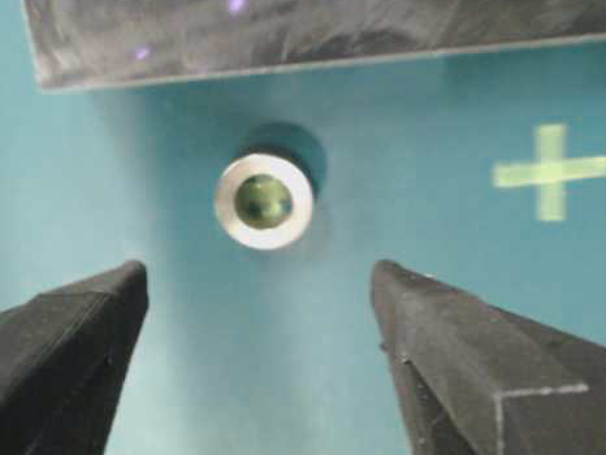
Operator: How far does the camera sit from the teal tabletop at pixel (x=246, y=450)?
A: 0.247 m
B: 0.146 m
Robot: A
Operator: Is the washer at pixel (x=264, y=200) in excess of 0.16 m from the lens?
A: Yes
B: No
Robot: A
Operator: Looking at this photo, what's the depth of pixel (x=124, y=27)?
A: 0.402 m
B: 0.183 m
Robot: B
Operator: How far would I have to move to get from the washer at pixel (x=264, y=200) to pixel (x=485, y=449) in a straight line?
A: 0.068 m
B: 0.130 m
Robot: B
